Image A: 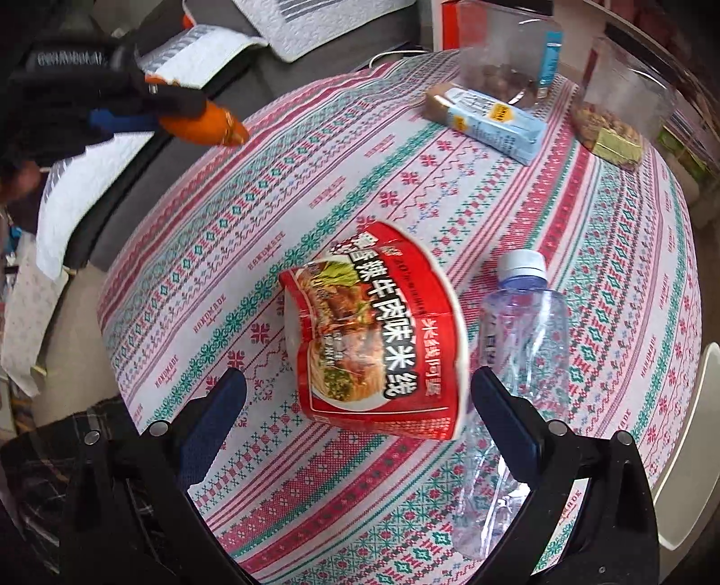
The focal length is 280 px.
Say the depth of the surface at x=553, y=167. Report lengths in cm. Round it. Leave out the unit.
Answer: 21
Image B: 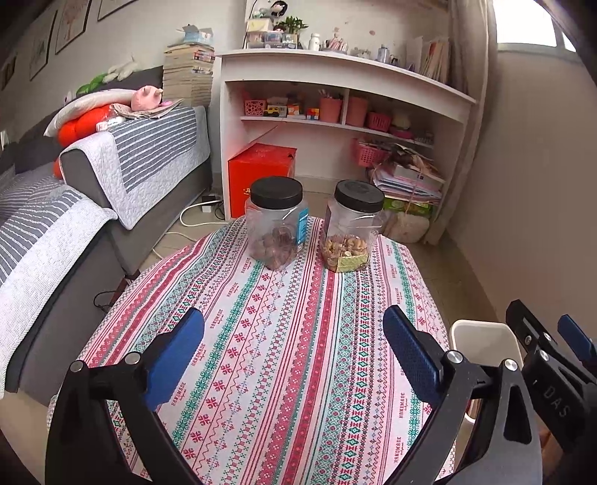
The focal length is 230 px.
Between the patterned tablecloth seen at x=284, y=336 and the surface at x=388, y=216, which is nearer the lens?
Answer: patterned tablecloth seen at x=284, y=336
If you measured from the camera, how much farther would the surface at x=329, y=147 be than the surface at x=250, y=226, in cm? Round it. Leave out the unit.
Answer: 77
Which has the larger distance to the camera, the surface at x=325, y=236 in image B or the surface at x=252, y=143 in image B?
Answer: surface at x=252, y=143 in image B
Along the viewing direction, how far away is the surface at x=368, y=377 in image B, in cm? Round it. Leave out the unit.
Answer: 29
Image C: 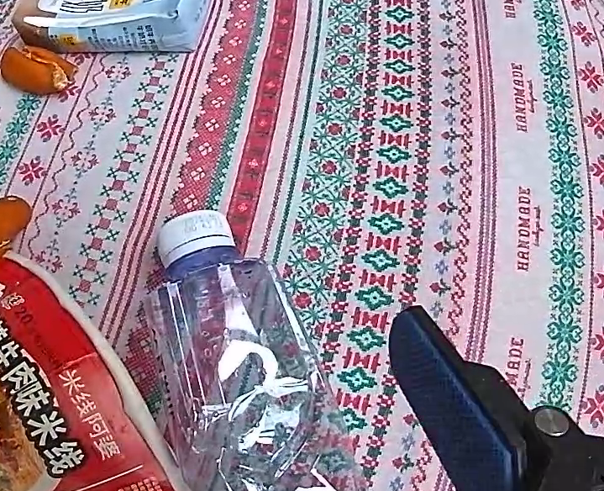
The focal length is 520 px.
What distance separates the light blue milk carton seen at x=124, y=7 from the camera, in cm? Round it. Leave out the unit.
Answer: 27
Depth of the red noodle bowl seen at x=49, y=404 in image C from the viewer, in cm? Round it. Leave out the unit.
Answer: 18
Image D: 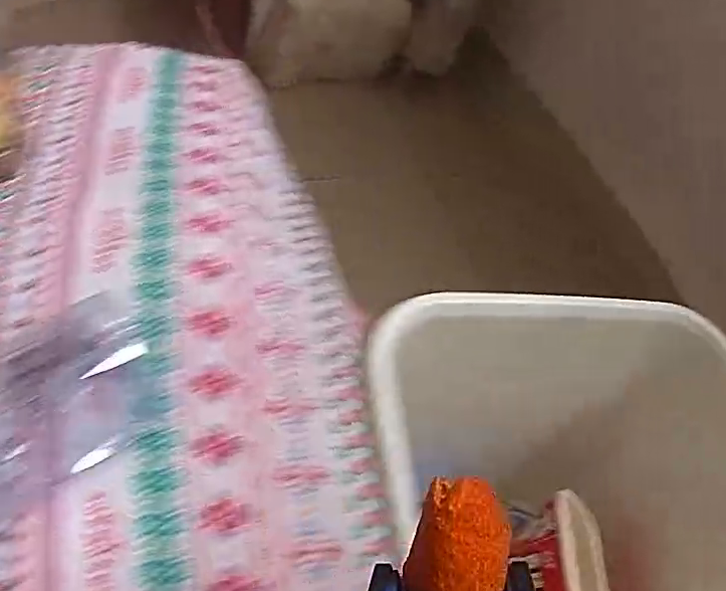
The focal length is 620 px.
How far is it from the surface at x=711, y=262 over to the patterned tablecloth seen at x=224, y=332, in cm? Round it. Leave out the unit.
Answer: 52
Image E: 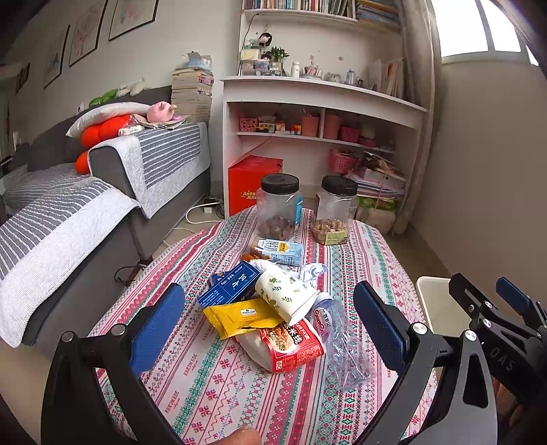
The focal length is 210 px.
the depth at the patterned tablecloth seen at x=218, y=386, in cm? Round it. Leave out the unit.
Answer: 23
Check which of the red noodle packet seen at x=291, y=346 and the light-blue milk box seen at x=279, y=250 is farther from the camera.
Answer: light-blue milk box
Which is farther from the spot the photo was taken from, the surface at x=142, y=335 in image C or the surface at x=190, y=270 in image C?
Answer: surface at x=142, y=335 in image C
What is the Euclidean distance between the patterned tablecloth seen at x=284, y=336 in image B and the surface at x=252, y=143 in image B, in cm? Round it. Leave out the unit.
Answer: 91
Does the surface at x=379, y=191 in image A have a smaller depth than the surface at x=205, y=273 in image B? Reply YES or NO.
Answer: YES
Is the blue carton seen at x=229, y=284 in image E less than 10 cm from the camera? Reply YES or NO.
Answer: NO
